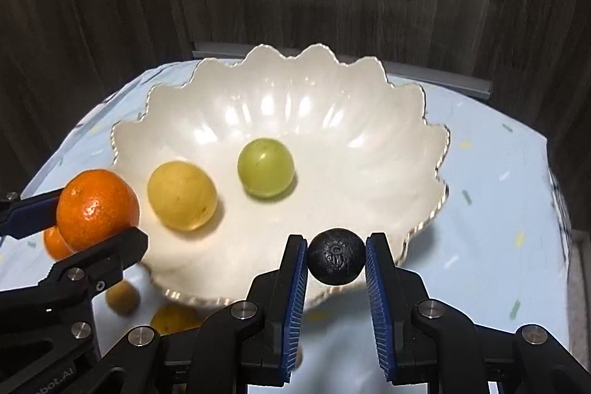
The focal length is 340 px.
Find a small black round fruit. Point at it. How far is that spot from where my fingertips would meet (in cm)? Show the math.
Where the fingertips would meet: pixel (338, 248), depth ~ 12.9 cm
Small black round fruit: pixel (335, 254), depth ~ 11.4 cm
Forward = object depth - fingertip depth = 11.4 - 12.9 = -1.5 cm
Right of the fingertips ~ -0.1 cm
Down from the fingertips ~ -0.2 cm
Straight-line distance = sqrt(forward**2 + right**2 + down**2) = sqrt((-1.5)**2 + (-0.1)**2 + (-0.2)**2) = 1.5 cm
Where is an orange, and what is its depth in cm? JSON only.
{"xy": [96, 206], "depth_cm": 12.3}
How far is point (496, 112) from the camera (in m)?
0.371
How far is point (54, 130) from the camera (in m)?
0.666
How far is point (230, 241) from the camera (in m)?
0.256
